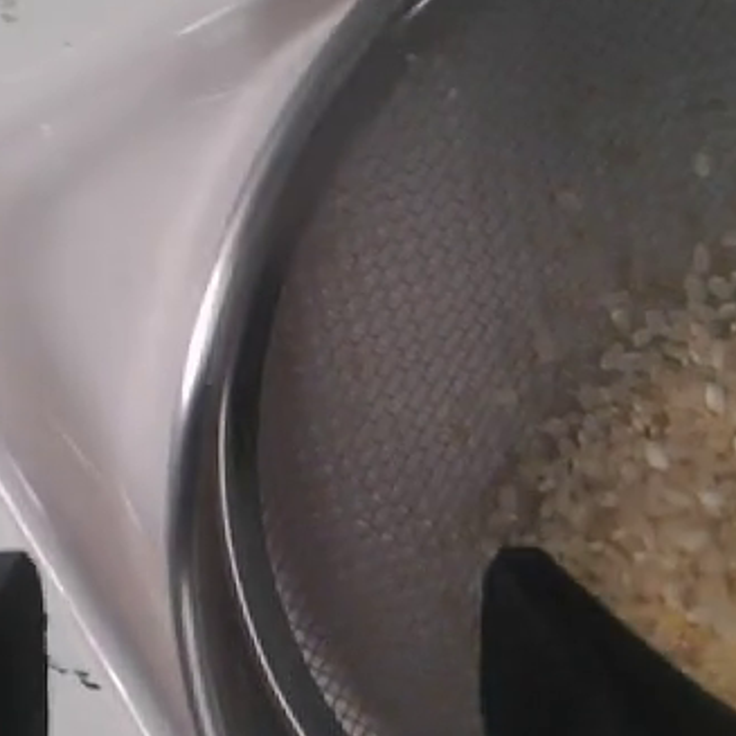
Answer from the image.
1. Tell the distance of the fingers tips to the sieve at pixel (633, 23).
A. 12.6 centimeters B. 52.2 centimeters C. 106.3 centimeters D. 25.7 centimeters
A
